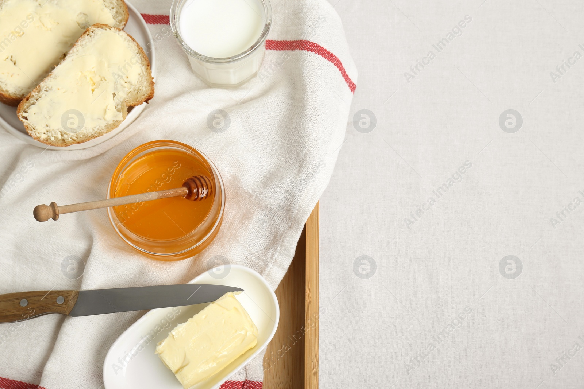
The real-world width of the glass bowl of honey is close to 10 centimetres.
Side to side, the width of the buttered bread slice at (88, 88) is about 7 centimetres.
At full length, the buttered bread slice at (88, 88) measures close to 12 centimetres.
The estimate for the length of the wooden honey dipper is 15 centimetres.
